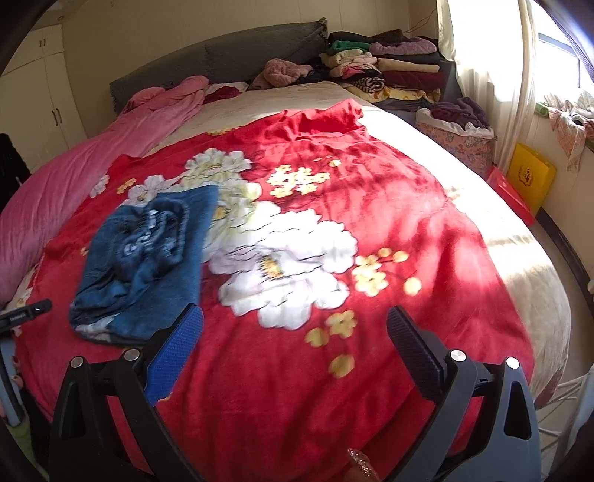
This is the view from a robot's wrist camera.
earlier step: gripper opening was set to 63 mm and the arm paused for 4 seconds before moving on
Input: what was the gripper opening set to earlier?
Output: 63 mm
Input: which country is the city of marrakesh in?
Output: morocco
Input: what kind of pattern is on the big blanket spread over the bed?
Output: it has large white flowers with smaller yellowish ones on a red background.
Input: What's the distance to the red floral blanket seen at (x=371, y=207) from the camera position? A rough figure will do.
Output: 25 cm
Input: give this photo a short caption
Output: folding clothes on a bed
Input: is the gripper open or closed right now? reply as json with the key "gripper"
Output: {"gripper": "open"}
